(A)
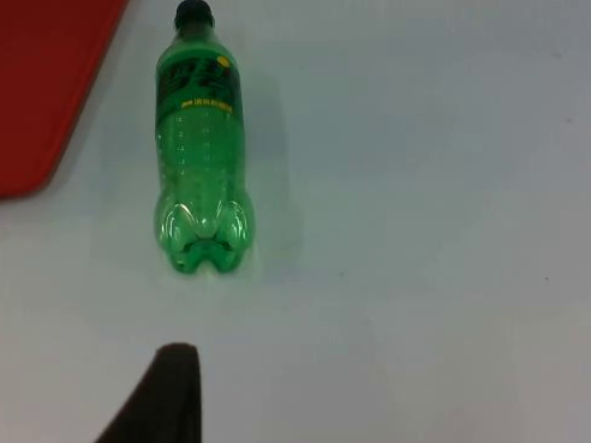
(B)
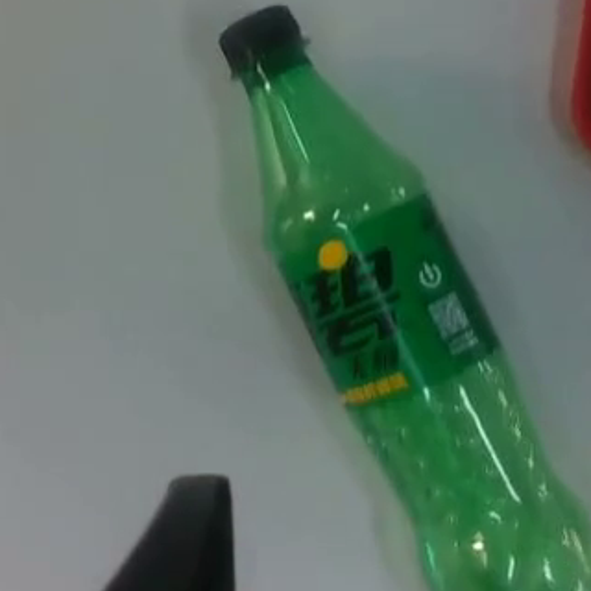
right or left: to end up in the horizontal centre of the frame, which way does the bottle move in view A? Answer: right
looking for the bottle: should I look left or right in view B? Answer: right
